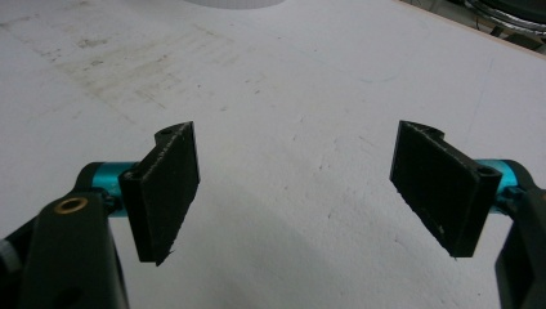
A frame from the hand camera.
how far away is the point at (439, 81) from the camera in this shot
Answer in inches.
9.8 in
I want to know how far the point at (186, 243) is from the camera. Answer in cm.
13.3 cm
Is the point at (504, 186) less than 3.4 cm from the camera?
no
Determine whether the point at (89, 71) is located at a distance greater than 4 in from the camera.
yes
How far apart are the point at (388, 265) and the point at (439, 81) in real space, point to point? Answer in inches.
7.4 in
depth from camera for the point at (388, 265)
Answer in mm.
137 mm
